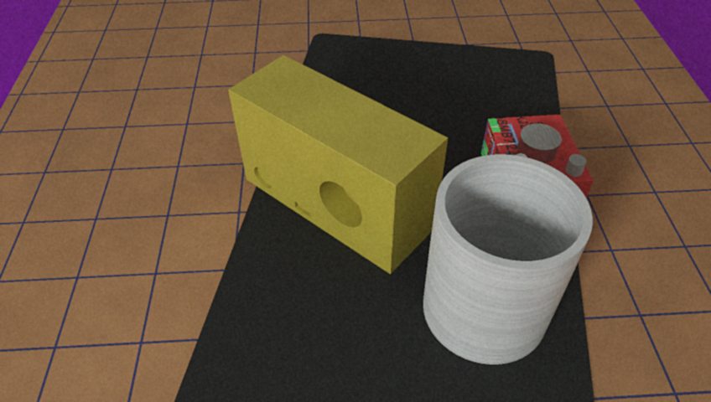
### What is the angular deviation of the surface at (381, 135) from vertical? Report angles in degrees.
About 90°.

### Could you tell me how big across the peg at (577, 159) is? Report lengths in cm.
About 1.3 centimeters.

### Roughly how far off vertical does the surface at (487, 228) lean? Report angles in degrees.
About 1°.

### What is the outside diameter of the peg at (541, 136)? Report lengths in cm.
About 3.2 centimeters.

